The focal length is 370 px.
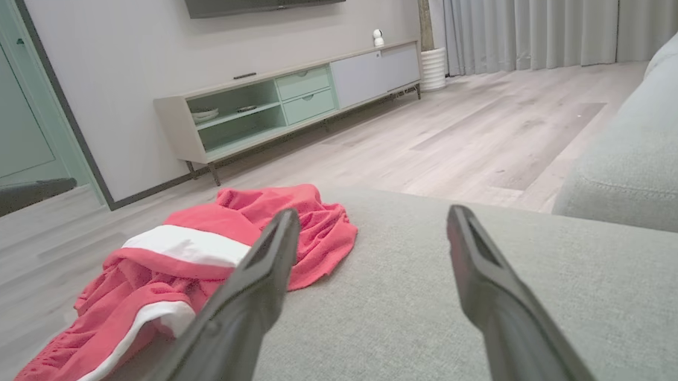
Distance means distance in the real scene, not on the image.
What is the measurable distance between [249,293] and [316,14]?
3.000m

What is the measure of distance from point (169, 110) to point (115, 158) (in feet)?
1.278

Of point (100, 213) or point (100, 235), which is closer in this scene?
point (100, 235)

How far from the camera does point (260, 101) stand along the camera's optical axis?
2270 mm

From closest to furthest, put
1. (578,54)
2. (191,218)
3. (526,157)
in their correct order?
1. (191,218)
2. (526,157)
3. (578,54)

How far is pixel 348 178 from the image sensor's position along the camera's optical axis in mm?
1733

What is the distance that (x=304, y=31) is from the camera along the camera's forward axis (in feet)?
8.915

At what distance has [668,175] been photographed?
454 millimetres

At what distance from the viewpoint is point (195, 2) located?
2.104m

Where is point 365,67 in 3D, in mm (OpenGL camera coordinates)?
(194, 898, -2664)

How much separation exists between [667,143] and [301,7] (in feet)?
8.556

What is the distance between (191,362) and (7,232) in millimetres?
2741

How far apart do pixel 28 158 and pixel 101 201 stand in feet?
3.063

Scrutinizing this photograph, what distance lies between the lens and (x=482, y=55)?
12.195 ft

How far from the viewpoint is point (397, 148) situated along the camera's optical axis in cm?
199.4

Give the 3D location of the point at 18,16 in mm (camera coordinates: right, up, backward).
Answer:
(-1435, 780, -1688)

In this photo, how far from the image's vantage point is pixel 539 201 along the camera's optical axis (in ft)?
3.730

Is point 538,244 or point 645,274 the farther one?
point 538,244

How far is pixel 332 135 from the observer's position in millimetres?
2577

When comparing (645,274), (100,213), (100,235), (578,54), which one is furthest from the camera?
(578,54)

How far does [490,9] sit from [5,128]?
4.039m

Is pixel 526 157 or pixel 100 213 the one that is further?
pixel 100 213

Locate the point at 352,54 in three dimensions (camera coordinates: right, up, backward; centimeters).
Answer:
(9.3, 94.7, -255.2)
